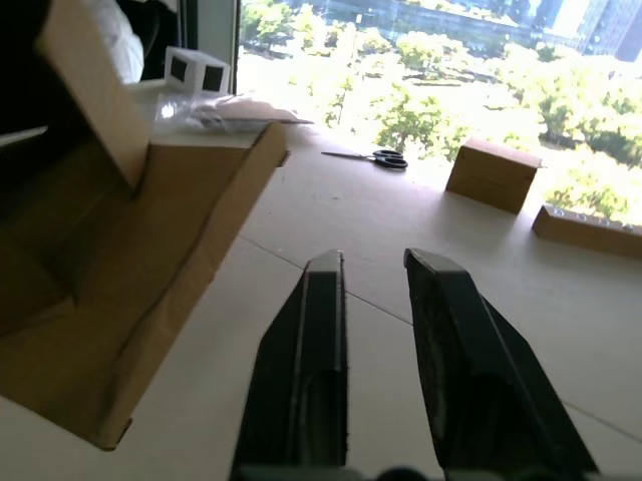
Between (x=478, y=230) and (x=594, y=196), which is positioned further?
(x=594, y=196)

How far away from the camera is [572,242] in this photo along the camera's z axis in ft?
1.471

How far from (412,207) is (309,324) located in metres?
0.422

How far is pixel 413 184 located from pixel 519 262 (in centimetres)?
18.0

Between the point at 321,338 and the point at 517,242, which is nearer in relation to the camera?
the point at 321,338

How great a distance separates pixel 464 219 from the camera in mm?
466

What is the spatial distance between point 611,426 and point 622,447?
14 millimetres

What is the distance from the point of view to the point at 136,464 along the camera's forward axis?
0.138 m

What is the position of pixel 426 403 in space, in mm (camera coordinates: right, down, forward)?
(21, 32, 77)

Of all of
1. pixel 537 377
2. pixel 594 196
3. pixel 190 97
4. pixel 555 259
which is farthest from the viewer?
pixel 594 196

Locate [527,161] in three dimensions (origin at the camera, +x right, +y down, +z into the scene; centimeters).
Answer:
(25.6, -9.7, 49.0)

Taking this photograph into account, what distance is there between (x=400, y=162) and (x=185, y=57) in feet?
1.200

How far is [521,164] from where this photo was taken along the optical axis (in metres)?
0.481

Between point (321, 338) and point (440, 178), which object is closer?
point (321, 338)

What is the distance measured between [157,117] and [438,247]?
1.453 feet

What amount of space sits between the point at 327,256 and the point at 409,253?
0.020 m

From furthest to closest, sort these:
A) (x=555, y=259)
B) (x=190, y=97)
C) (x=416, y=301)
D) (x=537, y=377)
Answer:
1. (x=190, y=97)
2. (x=555, y=259)
3. (x=416, y=301)
4. (x=537, y=377)

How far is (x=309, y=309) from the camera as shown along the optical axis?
71mm

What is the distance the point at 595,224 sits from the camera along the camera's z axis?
437mm

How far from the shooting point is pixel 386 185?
1.683 feet

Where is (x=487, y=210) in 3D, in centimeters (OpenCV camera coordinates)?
(20.9, -3.6, 49.7)

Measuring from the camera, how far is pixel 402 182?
533 millimetres

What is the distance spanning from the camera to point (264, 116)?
0.603m
